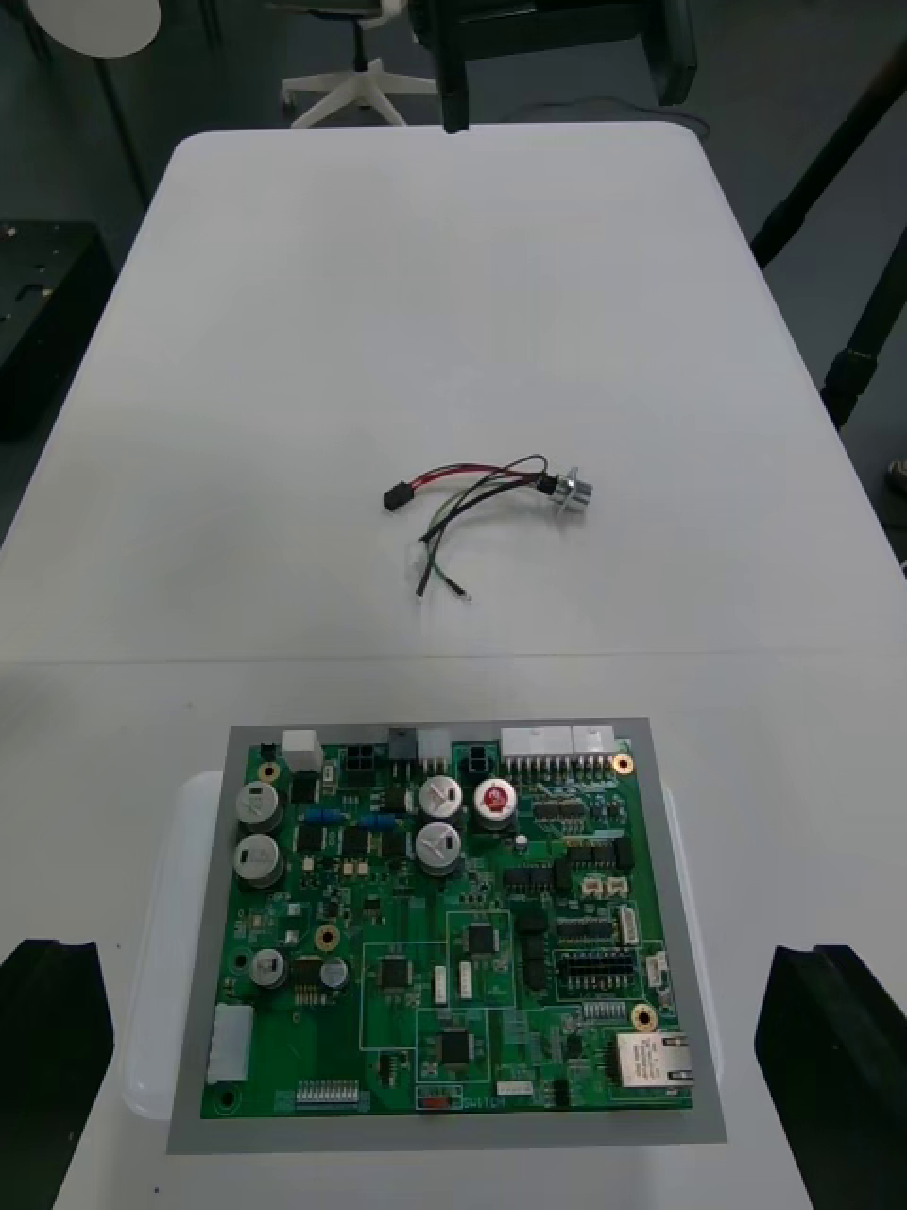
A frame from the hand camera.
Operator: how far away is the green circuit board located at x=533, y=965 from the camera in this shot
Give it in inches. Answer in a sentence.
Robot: In camera coordinates, the green circuit board located at x=533, y=965 has a depth of 11.2 in.
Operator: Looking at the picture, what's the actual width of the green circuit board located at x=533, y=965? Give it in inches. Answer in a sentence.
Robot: Measured across, the green circuit board located at x=533, y=965 comes to 6.8 in.
